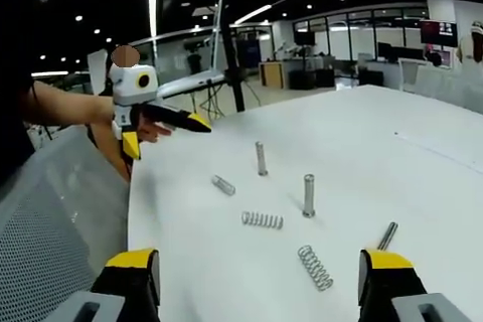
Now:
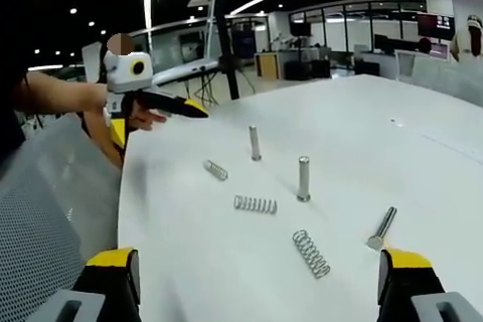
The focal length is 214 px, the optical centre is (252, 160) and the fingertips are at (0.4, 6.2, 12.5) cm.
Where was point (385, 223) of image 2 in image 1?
[386, 238]
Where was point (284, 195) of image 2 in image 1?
[290, 210]
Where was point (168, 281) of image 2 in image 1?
[179, 290]
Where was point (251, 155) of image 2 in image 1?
[257, 170]
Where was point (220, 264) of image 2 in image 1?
[229, 277]
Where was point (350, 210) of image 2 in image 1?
[353, 225]
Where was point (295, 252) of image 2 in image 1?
[300, 266]
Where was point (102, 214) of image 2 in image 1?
[110, 224]
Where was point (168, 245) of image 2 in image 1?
[179, 257]
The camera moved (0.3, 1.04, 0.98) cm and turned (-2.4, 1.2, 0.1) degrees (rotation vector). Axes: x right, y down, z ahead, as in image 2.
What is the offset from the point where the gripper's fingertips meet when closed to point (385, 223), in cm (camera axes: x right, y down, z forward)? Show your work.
Same point in image 1: (386, 238)
Lens distortion: too large to triangulate
Depth by eye ≈ 19.0 cm
Right of the camera ≈ 14.3 cm
Down from the camera ≈ 6.8 cm
From the fingertips = (right, down, depth) - fingertips = (14.3, 6.8, 19.0) - (0.4, 6.2, 12.5) = (13.9, 0.6, 6.5) cm
Between the fingers? no
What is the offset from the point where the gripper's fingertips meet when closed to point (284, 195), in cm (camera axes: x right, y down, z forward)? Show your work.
Same point in image 1: (290, 210)
Lens distortion: small
With the camera's turn undone = (290, 210) rotated by (2.4, -1.2, -0.1) degrees = (285, 200)
Parallax in y = 200 - 195 = 5 px, too small to triangulate
Depth by eye ≈ 26.9 cm
Right of the camera = (x - centre x) · depth / focal length = (284 - 252) · 26.9 / 214 = 4.0 cm
Down from the camera = (y - centre y) · depth / focal length = (195 - 160) · 26.9 / 214 = 4.4 cm
From the fingertips = (right, down, depth) - fingertips = (4.0, 4.4, 26.9) - (0.4, 6.2, 12.5) = (3.6, -1.8, 14.4) cm
Between the fingers? no
